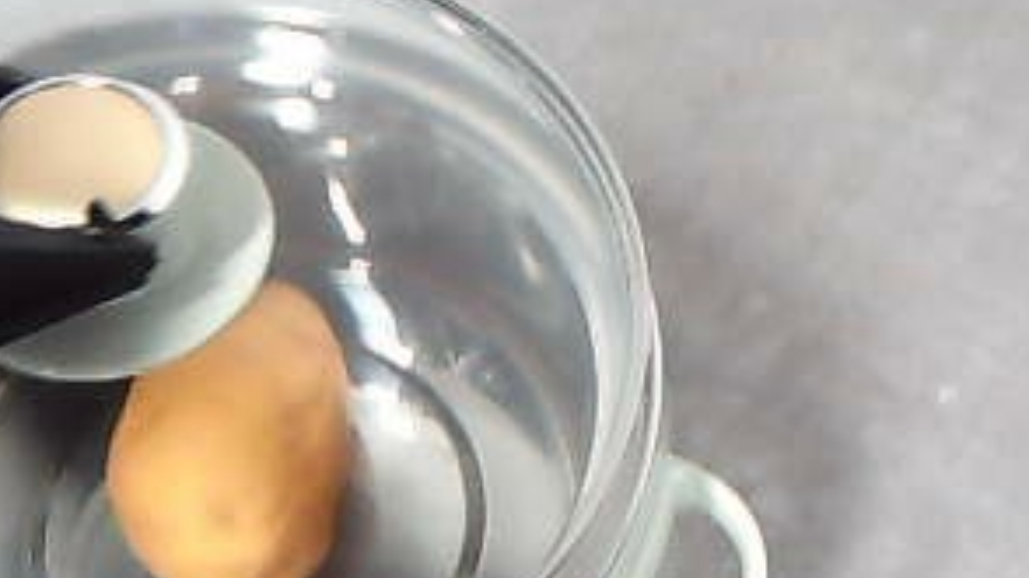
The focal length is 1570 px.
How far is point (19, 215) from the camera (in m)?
0.341
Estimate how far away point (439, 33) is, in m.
0.428
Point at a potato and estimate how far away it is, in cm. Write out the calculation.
Position in the image: (229, 443)
Edges: (130, 546), (346, 390)
Span in pixels = sqrt((346 - 130)^2 + (546 - 390)^2) = 266 px
True span: about 7.1 cm
Distance from the camera = focal length * true span / span in pixels = 1570 * 7.1 / 266 = 41.9 cm
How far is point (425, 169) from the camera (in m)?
0.446
